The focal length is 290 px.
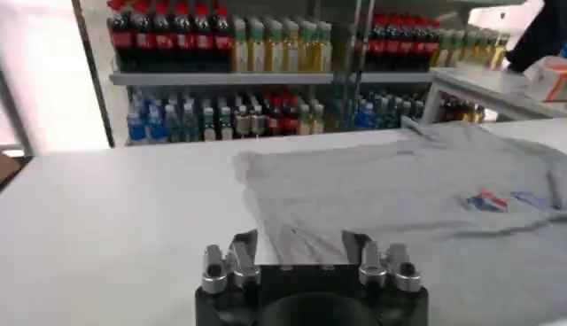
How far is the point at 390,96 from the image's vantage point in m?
1.489

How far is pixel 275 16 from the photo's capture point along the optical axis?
1411 millimetres

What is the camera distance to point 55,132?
1682mm

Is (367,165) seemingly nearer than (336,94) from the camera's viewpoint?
Yes

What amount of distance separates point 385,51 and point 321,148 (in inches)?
41.25

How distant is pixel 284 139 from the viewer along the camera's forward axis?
0.514 m

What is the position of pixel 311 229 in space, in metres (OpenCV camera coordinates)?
(0.029, 0.069, 0.320)

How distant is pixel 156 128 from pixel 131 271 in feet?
3.376

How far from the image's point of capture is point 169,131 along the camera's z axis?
120.7 cm

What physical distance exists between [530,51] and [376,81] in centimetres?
64.7

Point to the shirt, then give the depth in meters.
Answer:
[399,213], 0.353 meters

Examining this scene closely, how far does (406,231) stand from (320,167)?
15.5cm

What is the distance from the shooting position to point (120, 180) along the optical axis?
37.7 centimetres

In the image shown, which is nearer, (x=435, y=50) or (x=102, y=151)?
(x=102, y=151)

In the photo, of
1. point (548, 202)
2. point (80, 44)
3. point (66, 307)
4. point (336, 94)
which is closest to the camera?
point (66, 307)

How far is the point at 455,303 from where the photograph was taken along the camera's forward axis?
248 mm

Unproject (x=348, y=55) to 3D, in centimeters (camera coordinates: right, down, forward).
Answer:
(26.1, -45.2, 118.4)

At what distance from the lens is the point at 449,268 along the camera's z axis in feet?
0.927
